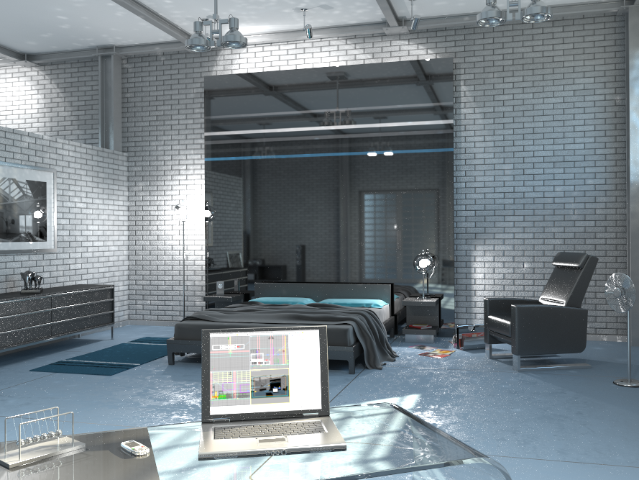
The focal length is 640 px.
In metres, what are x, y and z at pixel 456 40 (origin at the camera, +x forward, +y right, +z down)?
(8.03, 1.74, -2.53)

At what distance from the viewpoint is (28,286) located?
744 centimetres

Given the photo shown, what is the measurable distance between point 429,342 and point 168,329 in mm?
3657

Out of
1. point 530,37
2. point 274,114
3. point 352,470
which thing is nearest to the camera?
point 352,470

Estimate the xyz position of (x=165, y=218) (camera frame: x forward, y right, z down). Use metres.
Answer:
(9.20, -2.21, -0.31)

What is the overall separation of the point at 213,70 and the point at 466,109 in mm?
3573

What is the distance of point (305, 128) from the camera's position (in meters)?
8.45

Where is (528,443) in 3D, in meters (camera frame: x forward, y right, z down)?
(3.89, 1.28, 1.25)

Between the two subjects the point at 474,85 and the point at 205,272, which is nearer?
the point at 474,85

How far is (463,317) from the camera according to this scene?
8036 millimetres

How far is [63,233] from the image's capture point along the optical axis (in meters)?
8.02

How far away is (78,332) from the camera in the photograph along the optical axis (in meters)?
7.42

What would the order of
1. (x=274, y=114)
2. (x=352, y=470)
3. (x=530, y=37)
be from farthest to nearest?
(x=274, y=114)
(x=530, y=37)
(x=352, y=470)

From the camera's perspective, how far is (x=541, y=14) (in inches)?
214

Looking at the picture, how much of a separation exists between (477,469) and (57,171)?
7.28 meters

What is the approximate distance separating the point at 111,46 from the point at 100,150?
160 centimetres

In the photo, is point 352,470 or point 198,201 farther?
point 198,201

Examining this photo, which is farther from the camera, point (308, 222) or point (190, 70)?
point (190, 70)

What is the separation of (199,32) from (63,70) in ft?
14.3

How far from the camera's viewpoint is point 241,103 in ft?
28.5

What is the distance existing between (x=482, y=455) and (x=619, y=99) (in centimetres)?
701

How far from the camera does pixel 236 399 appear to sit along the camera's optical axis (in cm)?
190

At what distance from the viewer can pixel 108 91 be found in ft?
30.2
